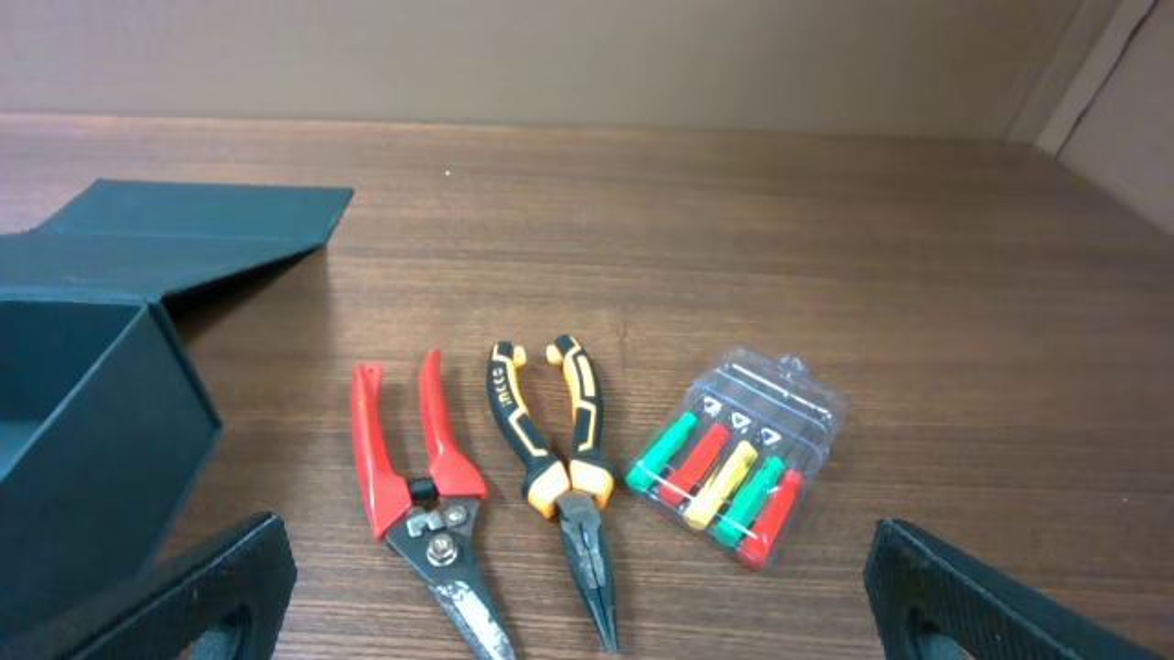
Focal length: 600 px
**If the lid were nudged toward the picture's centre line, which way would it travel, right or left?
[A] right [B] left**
A

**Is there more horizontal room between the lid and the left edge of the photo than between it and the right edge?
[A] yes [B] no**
B

